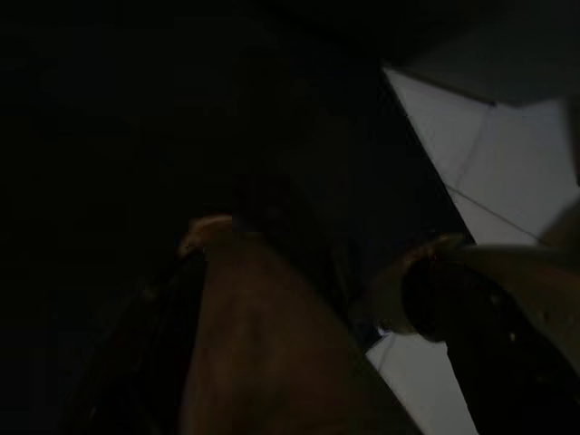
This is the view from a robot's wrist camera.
Q1. In the actual world, pixel (465, 146) is how far from pixel (493, 137)?
(A) 8.0 cm (B) 16.5 cm (C) 3.9 cm
A1. (A)

Q2. Estimate depth: pixel (493, 281).
(A) 2.1 cm (B) 4.4 cm (C) 9.1 cm (D) 1.0 cm
A2. (C)

Q3. How far off is pixel (518, 177) from pixel (565, 229)?
(A) 8.6 cm (B) 18.8 cm (C) 12.7 cm
A3. (B)

